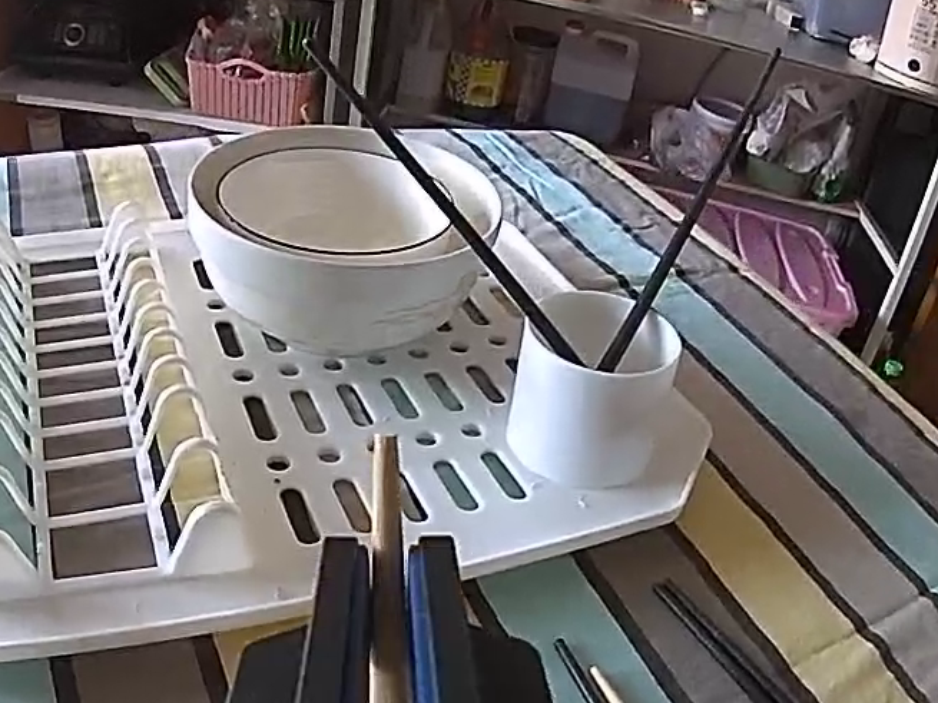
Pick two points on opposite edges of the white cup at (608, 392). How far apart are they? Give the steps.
Real size ≈ 6.9 cm
Opposite edges: (515, 378), (673, 403)
Apparent size = √((673 - 515)² + (403 - 378)²) = 160 px
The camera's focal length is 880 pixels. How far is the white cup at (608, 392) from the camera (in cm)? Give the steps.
Depth = focal length · real size / apparent size = 880 · 6.9 / 160 = 38.0 cm
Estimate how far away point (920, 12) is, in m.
1.158
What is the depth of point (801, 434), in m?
0.444
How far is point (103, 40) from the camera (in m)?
1.520
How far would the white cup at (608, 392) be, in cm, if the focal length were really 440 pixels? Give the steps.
Depth = focal length · real size / apparent size = 440 · 6.9 / 160 = 19.0 cm
